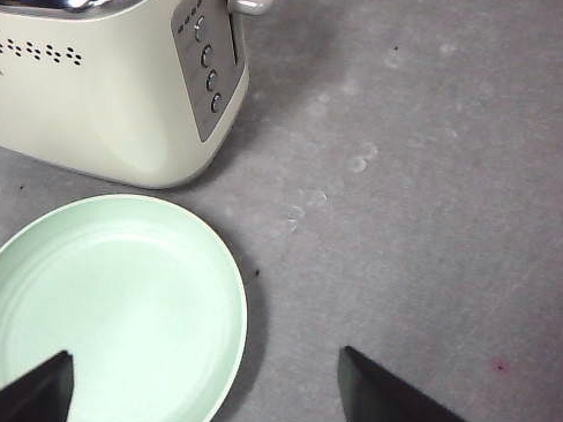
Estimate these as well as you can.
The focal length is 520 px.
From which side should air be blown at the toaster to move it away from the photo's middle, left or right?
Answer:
Right
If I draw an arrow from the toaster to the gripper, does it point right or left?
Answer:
Right
